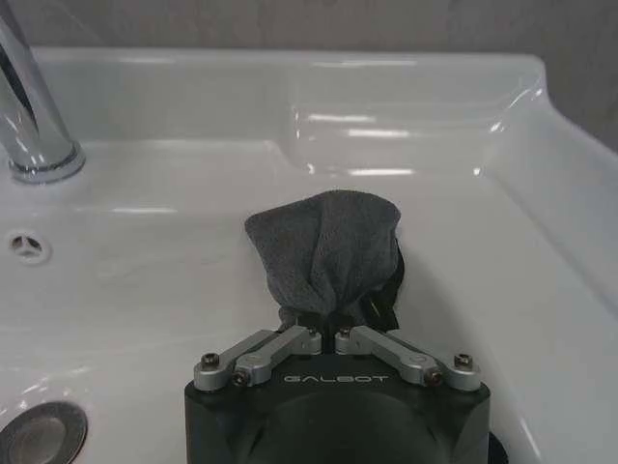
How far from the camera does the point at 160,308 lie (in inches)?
11.07

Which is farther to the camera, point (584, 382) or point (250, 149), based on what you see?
point (250, 149)

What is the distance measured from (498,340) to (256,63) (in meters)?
0.262

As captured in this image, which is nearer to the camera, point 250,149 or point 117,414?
point 117,414

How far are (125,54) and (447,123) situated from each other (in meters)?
0.271

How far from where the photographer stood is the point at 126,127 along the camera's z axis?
0.316 metres

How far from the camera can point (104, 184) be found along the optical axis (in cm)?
28.9

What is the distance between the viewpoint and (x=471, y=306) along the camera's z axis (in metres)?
0.237

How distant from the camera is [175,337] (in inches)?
10.99

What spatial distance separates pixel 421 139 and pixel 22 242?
31.7 centimetres

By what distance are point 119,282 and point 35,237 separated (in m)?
0.064

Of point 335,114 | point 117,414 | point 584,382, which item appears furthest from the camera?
point 335,114

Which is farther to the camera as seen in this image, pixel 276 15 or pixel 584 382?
pixel 276 15

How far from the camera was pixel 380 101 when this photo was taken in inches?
12.51

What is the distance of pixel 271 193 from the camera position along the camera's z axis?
11.52 inches

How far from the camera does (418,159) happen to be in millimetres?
323

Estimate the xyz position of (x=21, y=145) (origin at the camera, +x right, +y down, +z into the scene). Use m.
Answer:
(-0.197, -0.062, 0.262)

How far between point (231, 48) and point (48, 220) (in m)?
0.190

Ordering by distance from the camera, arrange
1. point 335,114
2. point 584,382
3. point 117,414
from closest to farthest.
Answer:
point 584,382 < point 117,414 < point 335,114

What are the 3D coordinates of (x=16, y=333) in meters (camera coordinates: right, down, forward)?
(-0.210, 0.072, 0.274)

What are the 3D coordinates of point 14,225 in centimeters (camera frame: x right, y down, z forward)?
(-19.9, -0.6, 25.8)

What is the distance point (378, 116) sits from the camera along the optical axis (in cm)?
32.1

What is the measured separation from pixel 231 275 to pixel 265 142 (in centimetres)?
12.1
